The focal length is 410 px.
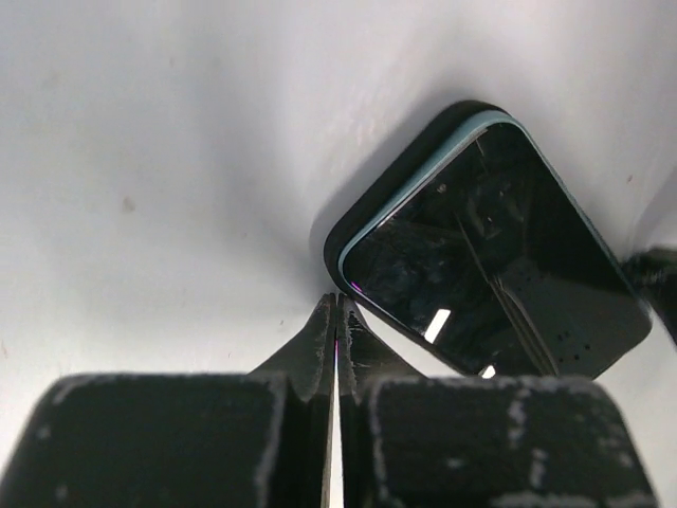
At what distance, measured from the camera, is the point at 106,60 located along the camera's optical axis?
0.103 metres

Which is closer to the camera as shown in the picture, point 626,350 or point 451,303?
point 451,303

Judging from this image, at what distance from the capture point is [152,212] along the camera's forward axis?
0.121 m

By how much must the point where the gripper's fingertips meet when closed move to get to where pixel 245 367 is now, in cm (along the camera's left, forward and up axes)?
(3.2, 0.4, -2.5)

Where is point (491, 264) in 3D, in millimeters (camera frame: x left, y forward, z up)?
(-53, 143, -4)

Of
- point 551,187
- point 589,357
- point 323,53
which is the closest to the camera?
point 323,53

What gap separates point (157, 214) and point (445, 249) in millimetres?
91

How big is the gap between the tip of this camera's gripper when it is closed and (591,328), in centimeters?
11.1

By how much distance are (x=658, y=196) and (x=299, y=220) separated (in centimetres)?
14.6

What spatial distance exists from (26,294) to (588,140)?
191 mm

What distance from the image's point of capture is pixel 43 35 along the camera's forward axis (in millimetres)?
98

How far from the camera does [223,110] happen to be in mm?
114

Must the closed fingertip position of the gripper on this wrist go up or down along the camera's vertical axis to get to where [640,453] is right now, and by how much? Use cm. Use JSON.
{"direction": "down", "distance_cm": 10.8}

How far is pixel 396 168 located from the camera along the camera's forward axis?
13.1 cm

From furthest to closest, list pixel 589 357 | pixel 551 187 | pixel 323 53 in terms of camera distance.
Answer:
pixel 589 357 → pixel 551 187 → pixel 323 53

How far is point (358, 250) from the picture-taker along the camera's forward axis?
0.129 metres

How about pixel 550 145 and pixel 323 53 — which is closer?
pixel 323 53

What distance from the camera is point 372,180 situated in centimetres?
13.3

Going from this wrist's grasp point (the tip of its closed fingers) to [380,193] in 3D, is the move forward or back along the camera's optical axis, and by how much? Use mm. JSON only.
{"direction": "back", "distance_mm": 20}

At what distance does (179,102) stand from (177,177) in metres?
0.021

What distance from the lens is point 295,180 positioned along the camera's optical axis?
12.7cm

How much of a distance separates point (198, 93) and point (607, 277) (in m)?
0.160

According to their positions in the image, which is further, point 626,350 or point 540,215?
point 626,350

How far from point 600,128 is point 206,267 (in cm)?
14.4

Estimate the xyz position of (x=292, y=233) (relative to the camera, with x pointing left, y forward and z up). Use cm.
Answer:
(1.5, 13.5, 0.6)

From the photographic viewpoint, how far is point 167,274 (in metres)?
0.131

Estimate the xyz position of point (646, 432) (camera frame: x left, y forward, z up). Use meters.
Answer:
(-0.187, 0.245, -0.108)
